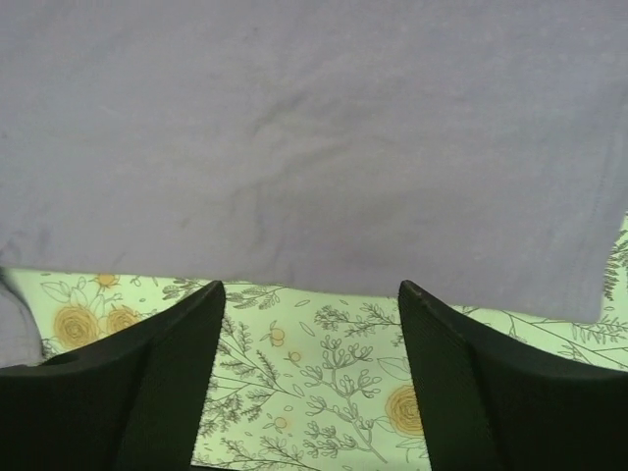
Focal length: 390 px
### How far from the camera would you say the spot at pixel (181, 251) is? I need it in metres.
About 0.269 meters.

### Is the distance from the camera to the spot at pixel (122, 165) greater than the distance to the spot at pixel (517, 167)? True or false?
True.

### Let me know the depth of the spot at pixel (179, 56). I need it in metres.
About 0.244 meters.

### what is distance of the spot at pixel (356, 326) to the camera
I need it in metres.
About 0.258 meters.

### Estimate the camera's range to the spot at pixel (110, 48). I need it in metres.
About 0.251 meters.

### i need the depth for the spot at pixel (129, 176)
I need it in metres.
About 0.265 meters.

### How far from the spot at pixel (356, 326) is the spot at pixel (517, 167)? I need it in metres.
About 0.139 meters.

